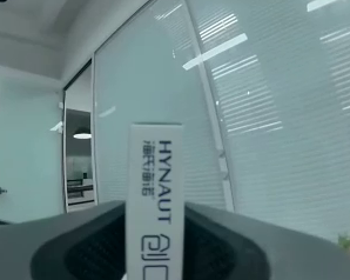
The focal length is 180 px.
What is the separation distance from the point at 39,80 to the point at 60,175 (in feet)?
4.381

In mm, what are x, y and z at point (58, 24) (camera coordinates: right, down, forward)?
(-1902, -1853, 2116)

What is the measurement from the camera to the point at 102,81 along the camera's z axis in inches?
57.31

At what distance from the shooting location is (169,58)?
996mm

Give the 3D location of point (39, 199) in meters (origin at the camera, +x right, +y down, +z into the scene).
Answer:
(-1.551, 0.754, 1.710)

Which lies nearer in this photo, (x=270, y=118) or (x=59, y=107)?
(x=270, y=118)

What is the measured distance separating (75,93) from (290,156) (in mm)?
2678

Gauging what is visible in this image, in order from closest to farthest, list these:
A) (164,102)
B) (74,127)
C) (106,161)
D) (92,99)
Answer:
1. (164,102)
2. (106,161)
3. (92,99)
4. (74,127)

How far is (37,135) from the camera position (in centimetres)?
182.0

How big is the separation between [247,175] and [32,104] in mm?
2457

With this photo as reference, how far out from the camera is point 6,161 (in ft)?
4.862

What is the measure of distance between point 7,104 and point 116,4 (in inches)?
69.49

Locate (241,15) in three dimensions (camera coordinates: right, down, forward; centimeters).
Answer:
(34.7, -59.9, 72.6)

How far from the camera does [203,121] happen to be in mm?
860

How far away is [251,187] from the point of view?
2.355 feet

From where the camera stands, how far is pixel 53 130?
6.560 feet

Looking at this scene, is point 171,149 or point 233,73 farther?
point 233,73

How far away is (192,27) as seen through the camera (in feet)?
2.925

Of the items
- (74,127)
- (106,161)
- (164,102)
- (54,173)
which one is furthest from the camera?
(74,127)

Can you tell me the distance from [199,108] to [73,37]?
2503 millimetres

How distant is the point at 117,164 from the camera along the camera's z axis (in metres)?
1.258

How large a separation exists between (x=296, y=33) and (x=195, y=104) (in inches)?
22.34

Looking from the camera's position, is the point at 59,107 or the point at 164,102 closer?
the point at 164,102
